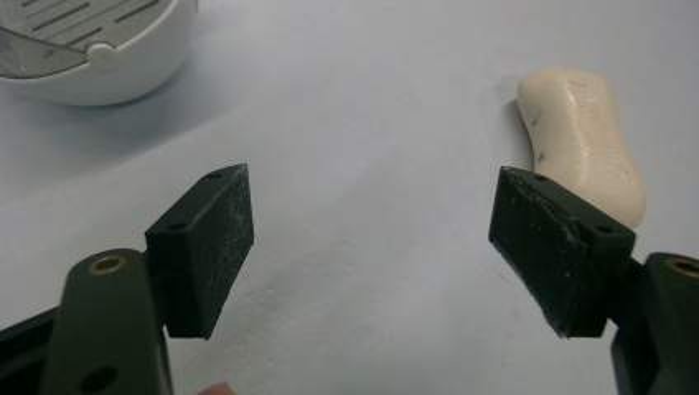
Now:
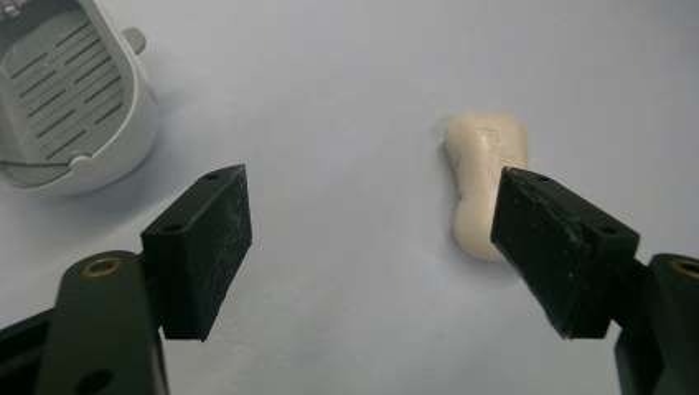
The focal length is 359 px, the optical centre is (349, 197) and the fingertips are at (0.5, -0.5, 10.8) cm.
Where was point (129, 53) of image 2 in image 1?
out of view
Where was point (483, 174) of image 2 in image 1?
[573, 130]
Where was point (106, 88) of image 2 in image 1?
out of view
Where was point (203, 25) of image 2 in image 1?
out of view
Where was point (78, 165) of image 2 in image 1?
[97, 55]
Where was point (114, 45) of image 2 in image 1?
out of view
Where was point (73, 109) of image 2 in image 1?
[87, 2]
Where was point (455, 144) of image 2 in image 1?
[535, 98]
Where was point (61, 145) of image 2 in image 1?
[66, 42]
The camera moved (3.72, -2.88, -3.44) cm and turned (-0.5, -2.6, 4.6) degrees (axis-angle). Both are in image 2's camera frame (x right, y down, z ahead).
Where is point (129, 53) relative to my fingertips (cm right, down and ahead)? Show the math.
Match in image 1: out of view, so can't triangulate
Estimated depth ~ 18.5 cm
Right of the camera ~ -11.5 cm
Down from the camera ~ -7.5 cm
From the fingertips = (right, down, depth) - fingertips = (-11.5, -7.5, 18.5) - (0.5, -0.5, 10.8) = (-12.0, -7.0, 7.7) cm
Is that point where the fingertips would close? no
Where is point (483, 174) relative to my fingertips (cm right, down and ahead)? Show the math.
Match in image 1: (573, 130)
Lens distortion: small
With the camera's turn undone = (573, 130) rotated by (0.5, 2.6, -4.6) degrees = (590, 106)
Shift in x = 590 - 483 = 107 px
Pixels from centre = 590 - 349 = 241 px
Depth = (focal length * move right - pixels from centre * move ahead) / shift = (359 * 3.72 - 241 * (-3.44)) / 107 = (1335.48 - (-829.04)) / 107 = 2164.52 / 107 = 20.2 cm
Right of the camera = (x - centre x) * depth / focal length = (483 - 349) * 20.2 / 359 = 7.5 cm
Down from the camera = (y - centre y) * depth / focal length = (174 - 197) * 20.2 / 359 = -1.3 cm
From the fingertips = (right, down, depth) - fingertips = (7.5, -1.3, 20.2) - (0.5, -0.5, 10.8) = (7.0, -0.8, 9.4) cm
Is that point where the fingertips would close? no
